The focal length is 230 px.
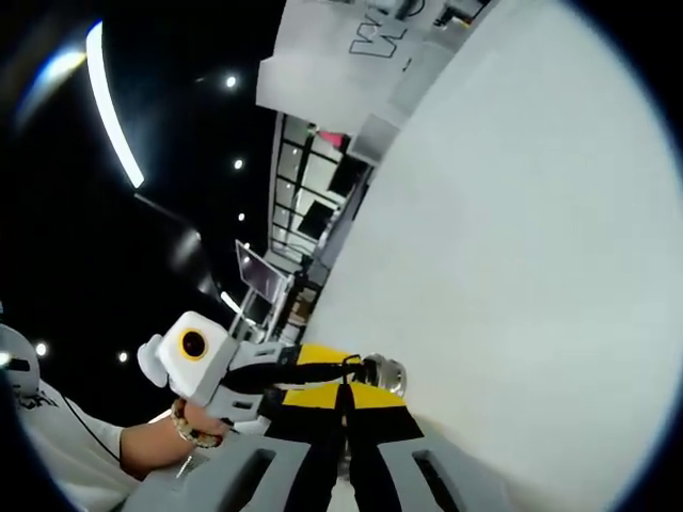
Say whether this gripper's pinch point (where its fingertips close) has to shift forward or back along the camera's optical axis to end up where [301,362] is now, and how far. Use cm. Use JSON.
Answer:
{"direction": "forward", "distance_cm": 2.7}

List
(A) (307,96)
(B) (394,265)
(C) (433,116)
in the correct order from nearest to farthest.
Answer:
1. (B) (394,265)
2. (C) (433,116)
3. (A) (307,96)

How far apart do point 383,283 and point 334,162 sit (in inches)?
152.80

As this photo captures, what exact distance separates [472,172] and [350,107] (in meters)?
2.544

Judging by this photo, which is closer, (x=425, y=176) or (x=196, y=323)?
(x=196, y=323)

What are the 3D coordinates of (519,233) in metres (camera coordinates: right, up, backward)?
(0.090, 0.021, -0.089)

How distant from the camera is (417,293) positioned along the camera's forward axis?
16.9cm

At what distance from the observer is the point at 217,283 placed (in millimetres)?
848

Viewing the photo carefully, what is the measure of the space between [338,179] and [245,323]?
4318mm

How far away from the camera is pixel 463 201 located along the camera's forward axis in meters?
0.157

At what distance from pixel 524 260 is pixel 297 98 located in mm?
2845

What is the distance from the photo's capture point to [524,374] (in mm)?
57

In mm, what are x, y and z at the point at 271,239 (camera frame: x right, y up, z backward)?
(-1942, 902, -5778)

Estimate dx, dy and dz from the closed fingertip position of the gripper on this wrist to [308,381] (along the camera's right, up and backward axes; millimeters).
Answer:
(-32, -24, -37)

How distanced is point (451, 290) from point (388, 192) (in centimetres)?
40.2

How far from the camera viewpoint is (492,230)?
0.366 feet

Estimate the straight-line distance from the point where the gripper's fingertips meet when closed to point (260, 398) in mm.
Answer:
67

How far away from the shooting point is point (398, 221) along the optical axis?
12.08 inches

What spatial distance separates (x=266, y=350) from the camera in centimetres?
18.0

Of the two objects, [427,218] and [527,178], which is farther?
[427,218]

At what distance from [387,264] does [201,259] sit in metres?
0.700

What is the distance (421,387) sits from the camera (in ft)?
0.361

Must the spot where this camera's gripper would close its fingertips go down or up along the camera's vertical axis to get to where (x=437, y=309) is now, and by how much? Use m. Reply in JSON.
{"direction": "up", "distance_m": 0.038}

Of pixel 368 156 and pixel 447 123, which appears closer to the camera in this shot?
pixel 447 123

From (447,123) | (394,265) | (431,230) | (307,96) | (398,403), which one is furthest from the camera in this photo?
(307,96)

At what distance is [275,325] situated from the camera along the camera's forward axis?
674 millimetres

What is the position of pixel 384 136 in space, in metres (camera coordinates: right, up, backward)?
(0.328, 1.110, -1.560)
